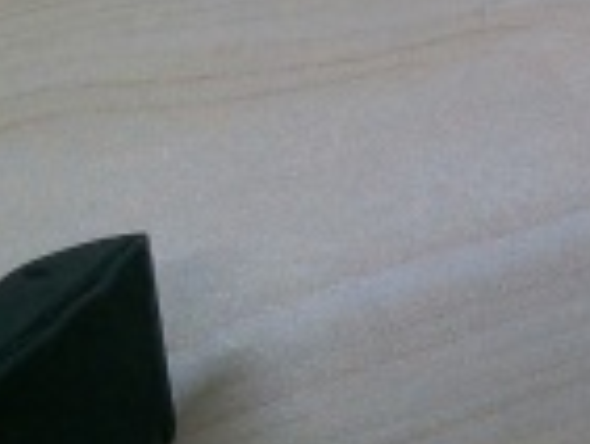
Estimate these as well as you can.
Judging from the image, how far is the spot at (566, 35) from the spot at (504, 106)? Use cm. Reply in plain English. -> From the spot at (566, 35) to the spot at (504, 106) it is 1.4 cm.
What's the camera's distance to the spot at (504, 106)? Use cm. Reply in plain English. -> The spot at (504, 106) lies at roughly 11.5 cm from the camera.
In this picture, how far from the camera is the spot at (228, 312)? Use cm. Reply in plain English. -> Measured from the camera, the spot at (228, 312) is 11.0 cm away.
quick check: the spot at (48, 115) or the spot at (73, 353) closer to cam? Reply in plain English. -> Between the spot at (48, 115) and the spot at (73, 353), the one closer to the camera is the spot at (73, 353).
